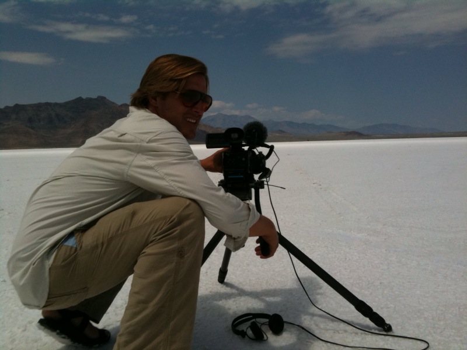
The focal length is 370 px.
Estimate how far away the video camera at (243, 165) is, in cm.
164.9
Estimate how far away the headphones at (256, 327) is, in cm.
173.0
